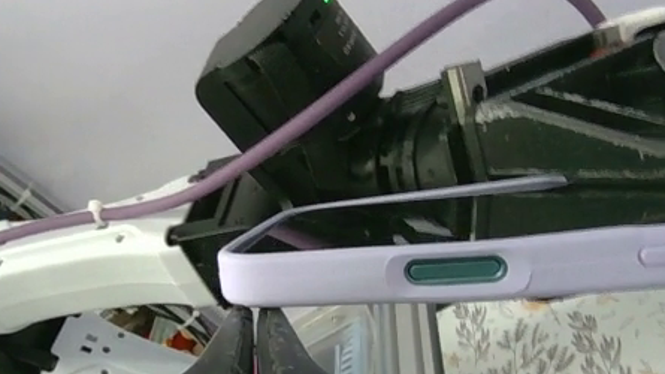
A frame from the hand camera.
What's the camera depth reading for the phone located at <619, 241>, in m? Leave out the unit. 0.118
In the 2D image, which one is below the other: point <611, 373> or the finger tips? point <611, 373>
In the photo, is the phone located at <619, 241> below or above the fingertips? above
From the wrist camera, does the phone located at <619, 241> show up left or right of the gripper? right
